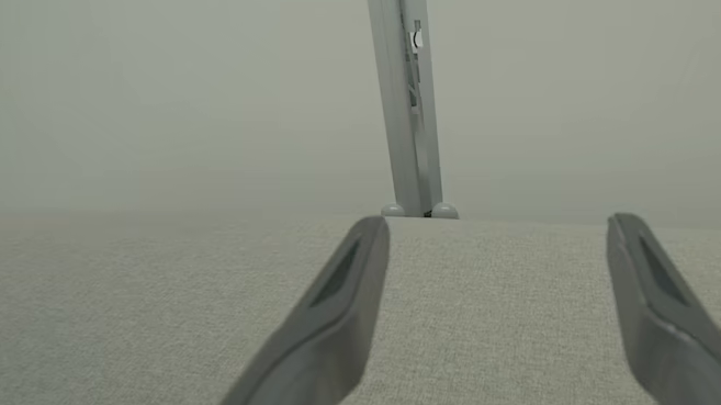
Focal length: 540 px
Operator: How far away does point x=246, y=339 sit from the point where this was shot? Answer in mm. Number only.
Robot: 354
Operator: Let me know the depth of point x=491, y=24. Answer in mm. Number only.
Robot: 627
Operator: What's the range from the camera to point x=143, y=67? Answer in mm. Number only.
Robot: 854
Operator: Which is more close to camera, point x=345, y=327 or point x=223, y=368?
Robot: point x=345, y=327
